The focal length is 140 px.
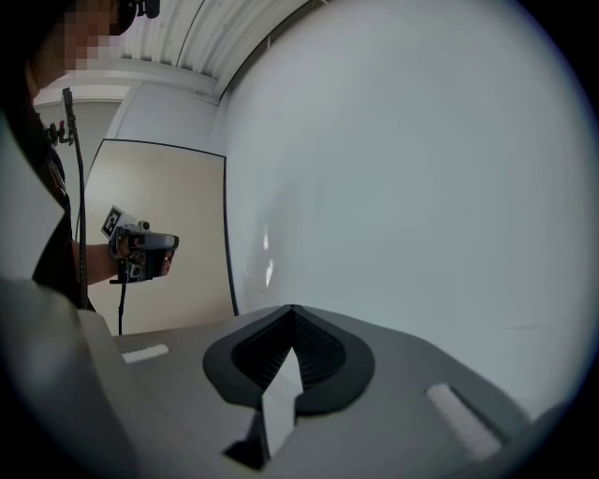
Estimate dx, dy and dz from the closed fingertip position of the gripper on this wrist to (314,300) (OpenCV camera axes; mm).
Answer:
(55, 137, 292)

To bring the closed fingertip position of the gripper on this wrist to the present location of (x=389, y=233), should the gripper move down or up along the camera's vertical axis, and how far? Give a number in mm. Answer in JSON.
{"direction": "up", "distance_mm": 61}

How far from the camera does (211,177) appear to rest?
85.2 cm

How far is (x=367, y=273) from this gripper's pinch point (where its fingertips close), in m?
0.248

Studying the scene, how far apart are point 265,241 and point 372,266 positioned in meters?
0.414

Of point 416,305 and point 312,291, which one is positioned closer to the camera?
point 416,305

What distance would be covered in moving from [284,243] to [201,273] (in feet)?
1.946

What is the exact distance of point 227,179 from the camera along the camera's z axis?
89.0 cm

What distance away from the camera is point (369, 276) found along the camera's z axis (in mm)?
288

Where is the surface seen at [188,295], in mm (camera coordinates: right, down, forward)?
(-608, 324, 643)

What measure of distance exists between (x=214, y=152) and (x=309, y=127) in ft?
3.804

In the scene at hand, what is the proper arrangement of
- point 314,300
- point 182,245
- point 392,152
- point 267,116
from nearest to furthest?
point 392,152
point 314,300
point 267,116
point 182,245

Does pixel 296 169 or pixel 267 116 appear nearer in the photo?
pixel 296 169

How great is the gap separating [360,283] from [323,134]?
1.369 ft

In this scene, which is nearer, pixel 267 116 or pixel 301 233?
pixel 301 233

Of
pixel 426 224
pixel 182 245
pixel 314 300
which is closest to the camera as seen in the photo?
pixel 426 224

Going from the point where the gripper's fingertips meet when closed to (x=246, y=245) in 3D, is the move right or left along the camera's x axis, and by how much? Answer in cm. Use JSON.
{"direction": "left", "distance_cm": 24.9}

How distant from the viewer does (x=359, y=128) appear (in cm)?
28.3

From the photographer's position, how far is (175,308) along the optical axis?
577 millimetres

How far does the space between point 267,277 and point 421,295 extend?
1.689 feet

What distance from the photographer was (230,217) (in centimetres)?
83.8

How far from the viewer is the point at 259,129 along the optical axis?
607 mm

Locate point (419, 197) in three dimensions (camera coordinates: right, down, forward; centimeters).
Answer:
(23.0, -7.4, 21.3)

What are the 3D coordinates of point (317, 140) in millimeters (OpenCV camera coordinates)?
(60, -289, 374)

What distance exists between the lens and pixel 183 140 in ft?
3.217

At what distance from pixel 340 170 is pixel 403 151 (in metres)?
0.154

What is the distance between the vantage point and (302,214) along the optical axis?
424 mm
